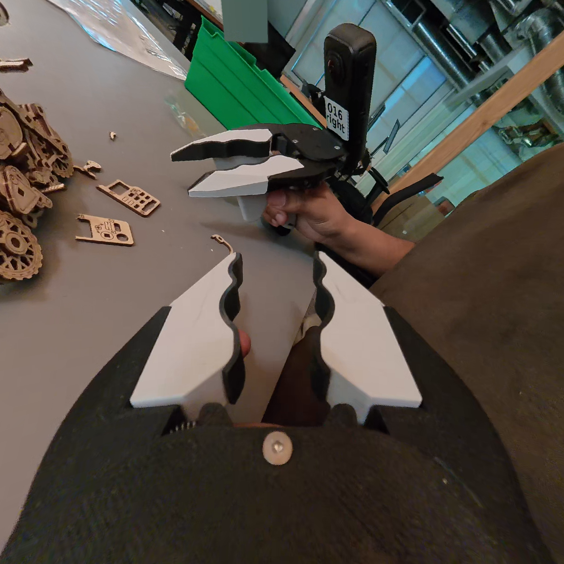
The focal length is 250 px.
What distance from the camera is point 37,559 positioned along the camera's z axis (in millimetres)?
41

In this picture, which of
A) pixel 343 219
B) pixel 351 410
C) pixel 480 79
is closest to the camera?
pixel 351 410

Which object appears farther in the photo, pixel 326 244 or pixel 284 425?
pixel 326 244

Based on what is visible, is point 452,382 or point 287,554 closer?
point 287,554

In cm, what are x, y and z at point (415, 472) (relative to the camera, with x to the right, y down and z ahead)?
(2.4, 3.5, 4.8)

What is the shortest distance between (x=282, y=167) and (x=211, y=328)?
0.182 metres

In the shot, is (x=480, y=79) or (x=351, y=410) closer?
(x=351, y=410)

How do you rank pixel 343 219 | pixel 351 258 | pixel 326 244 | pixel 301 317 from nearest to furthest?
pixel 301 317 → pixel 343 219 → pixel 326 244 → pixel 351 258

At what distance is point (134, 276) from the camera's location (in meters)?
0.166

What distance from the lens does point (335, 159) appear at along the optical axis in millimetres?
239

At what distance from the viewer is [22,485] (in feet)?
0.298

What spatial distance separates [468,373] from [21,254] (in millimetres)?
250

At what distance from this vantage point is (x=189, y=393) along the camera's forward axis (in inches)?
2.53

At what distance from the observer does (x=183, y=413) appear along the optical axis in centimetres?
6.3

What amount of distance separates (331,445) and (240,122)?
51.5 cm

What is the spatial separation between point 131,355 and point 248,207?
18.9 centimetres

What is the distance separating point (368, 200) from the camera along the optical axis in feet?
6.770

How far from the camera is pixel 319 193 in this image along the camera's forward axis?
27.6cm

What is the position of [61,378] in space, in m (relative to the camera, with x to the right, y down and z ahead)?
(-0.099, 0.042, 0.114)

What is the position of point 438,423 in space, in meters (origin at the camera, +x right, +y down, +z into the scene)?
(0.036, 0.032, 0.059)

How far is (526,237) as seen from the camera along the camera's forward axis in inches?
7.55

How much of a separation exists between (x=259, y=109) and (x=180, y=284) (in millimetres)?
382

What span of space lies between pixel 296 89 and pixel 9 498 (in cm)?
182.4
